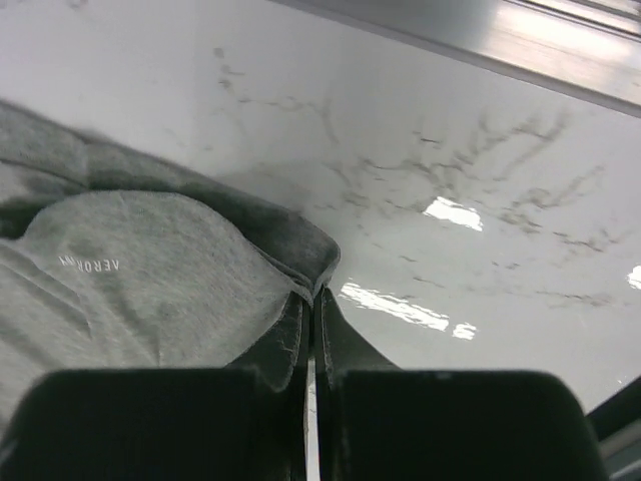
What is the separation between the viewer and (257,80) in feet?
0.45

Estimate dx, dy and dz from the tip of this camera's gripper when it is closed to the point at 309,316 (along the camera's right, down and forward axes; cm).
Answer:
(0.0, 0.1, -3.7)

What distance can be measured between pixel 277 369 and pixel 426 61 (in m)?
0.10

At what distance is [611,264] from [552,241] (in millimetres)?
23

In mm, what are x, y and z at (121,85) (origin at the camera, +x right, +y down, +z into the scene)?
(-76, -60, 151)

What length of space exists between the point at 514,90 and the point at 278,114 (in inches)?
3.05

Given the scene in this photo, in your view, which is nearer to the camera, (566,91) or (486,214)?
(566,91)

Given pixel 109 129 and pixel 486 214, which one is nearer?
pixel 486 214

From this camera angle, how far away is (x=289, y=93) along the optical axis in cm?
13.6

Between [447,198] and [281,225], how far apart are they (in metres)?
0.07

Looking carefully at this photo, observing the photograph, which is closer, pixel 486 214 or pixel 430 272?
pixel 486 214

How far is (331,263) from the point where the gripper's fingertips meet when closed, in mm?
16

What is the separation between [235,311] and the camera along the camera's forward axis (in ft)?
0.55

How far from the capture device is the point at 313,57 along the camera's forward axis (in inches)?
5.01

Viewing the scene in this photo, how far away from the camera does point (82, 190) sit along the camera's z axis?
17.7 cm

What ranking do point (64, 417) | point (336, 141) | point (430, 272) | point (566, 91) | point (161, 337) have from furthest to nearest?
point (161, 337) → point (430, 272) → point (336, 141) → point (566, 91) → point (64, 417)

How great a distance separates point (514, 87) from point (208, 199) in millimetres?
123

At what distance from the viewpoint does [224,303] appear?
168mm

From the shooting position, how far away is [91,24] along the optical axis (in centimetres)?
14.0

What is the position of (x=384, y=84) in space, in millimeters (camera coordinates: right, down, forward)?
(21, -51, 127)

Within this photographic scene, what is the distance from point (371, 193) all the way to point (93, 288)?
134 millimetres

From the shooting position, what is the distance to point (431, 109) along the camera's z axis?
127mm

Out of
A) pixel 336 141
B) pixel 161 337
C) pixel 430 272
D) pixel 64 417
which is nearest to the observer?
pixel 64 417

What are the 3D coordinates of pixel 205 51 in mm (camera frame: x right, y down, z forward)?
(-39, -66, 135)

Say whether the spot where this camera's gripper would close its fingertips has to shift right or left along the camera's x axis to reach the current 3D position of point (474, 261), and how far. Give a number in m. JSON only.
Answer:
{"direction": "right", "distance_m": 0.064}

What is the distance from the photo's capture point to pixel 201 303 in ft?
0.56

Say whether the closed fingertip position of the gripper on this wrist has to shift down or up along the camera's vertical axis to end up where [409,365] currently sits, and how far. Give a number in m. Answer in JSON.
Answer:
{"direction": "down", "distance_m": 0.042}
